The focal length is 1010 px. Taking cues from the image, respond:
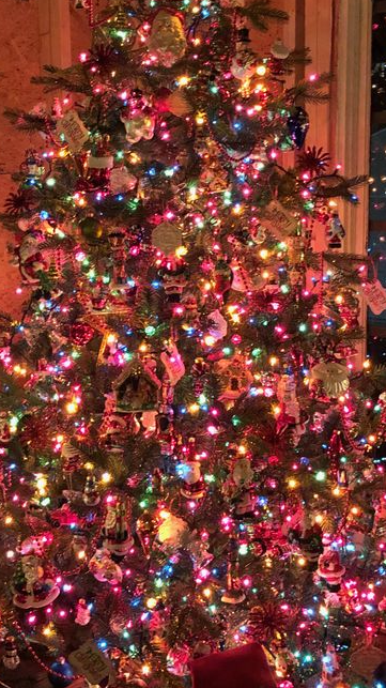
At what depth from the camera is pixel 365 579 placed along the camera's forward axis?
3386mm

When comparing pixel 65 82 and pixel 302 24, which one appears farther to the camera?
pixel 302 24

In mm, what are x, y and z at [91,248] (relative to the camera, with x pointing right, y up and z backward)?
(-316, 297, -3126)

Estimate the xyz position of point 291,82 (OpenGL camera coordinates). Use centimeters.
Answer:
(43, 114, -438)

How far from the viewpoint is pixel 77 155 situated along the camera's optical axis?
3.16 meters

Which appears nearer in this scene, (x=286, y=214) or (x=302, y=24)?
(x=286, y=214)

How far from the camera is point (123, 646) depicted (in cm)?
328

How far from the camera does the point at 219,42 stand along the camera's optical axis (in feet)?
10.1

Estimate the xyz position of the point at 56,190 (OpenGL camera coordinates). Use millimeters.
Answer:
(-437, 489, -3194)

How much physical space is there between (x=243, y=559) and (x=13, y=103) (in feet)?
7.69

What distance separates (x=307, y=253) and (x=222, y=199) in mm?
378

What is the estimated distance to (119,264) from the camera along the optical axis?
10.2 ft

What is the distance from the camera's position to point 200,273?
308cm

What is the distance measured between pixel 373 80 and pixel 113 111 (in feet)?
5.24

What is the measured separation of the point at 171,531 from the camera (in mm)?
3024

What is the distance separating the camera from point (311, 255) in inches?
131

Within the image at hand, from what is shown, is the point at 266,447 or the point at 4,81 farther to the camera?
the point at 4,81

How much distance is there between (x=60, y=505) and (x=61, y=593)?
300mm

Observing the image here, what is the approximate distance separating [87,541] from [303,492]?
71 centimetres

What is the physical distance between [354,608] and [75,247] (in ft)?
4.90

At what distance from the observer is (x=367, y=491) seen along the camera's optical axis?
3345 mm
